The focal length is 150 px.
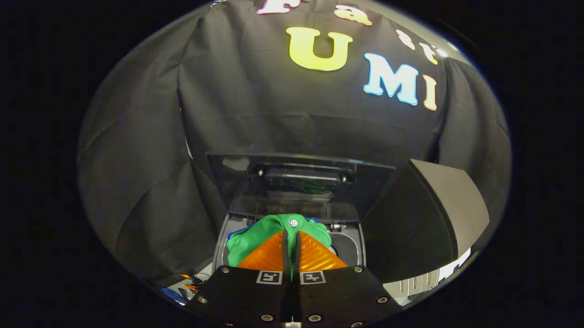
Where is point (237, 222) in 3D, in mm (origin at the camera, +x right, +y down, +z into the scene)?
(-150, 159, 348)

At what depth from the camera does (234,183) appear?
282 millimetres

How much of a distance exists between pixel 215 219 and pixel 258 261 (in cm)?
88.1

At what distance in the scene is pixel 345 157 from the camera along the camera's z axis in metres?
0.838

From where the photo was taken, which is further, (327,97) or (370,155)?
(370,155)

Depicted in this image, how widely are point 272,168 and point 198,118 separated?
19.52 inches

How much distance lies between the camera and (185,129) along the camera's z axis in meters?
0.491

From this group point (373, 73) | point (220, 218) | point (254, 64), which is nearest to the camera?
point (254, 64)

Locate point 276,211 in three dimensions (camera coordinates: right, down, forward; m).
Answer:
(-0.045, 0.111, 0.340)

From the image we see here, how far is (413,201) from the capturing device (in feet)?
0.854

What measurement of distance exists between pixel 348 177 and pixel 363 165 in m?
0.039

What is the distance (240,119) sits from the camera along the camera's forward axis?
0.590 meters

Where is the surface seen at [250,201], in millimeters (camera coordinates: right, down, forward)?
(-101, 81, 317)

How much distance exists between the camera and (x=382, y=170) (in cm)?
25.0

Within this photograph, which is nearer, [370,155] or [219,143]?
[219,143]

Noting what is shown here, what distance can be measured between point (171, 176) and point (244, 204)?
41.4cm

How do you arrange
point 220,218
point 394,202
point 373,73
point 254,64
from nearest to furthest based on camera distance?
point 394,202
point 254,64
point 373,73
point 220,218

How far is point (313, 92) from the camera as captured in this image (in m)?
0.616

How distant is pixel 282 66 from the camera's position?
501 millimetres

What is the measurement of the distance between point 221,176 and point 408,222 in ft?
1.426

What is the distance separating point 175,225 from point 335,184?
691mm

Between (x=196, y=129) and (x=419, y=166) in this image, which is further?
(x=196, y=129)

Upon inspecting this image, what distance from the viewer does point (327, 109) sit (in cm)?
67.3
